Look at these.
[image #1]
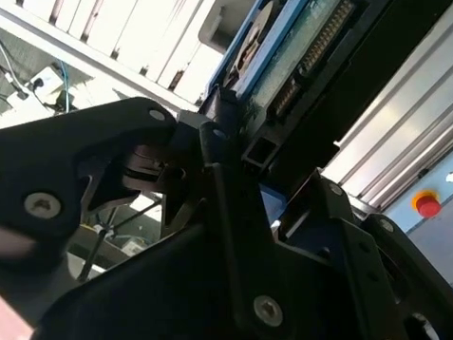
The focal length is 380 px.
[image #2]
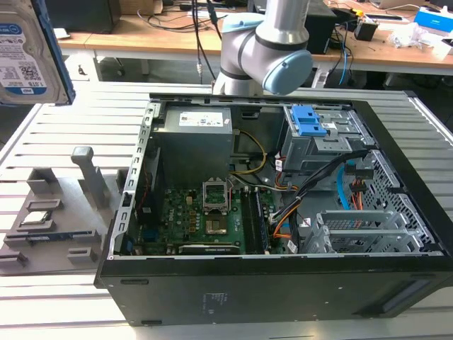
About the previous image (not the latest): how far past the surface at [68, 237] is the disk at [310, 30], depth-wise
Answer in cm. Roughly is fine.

4

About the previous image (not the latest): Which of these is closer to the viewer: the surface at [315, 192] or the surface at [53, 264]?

surface at [53, 264]

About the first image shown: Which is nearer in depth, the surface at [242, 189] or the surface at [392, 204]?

surface at [242, 189]

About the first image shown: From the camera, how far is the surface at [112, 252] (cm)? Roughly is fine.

182

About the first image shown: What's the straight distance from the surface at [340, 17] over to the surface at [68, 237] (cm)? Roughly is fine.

8

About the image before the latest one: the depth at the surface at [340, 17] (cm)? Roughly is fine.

10

